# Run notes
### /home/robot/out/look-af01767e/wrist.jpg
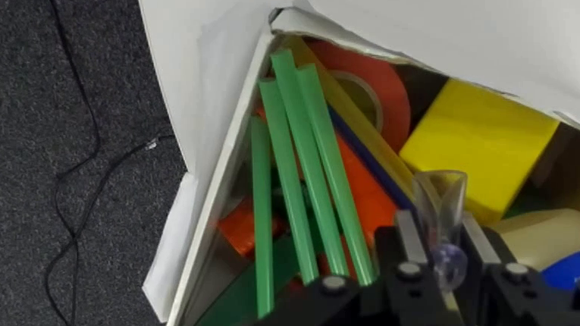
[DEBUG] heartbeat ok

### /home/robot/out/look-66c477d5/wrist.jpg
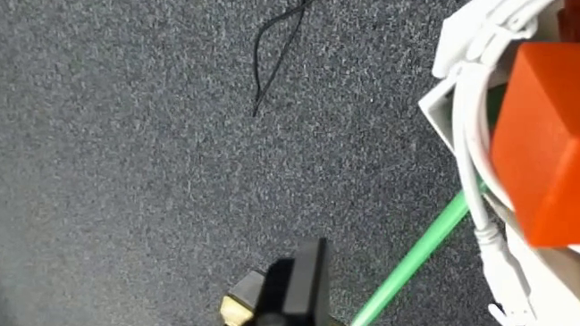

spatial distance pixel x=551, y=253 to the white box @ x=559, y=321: 0.1 feet
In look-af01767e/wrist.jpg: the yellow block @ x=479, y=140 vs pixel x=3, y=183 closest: The yellow block @ x=479, y=140
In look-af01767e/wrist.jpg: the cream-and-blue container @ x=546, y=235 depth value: 0.6 feet
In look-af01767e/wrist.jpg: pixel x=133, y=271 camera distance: 4.4 feet
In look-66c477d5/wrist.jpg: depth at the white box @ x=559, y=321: 0.9 feet
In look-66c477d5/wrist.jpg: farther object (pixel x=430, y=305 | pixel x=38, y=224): Pixel x=38, y=224
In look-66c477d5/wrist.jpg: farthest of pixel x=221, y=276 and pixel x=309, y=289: Pixel x=221, y=276
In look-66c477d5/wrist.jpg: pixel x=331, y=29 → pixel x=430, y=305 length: 2.5 feet
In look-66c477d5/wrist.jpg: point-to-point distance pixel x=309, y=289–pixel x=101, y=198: 8.1 feet
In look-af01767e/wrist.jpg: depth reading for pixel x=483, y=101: 0.7 feet
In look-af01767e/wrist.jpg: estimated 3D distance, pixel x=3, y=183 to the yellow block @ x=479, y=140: 4.2 feet
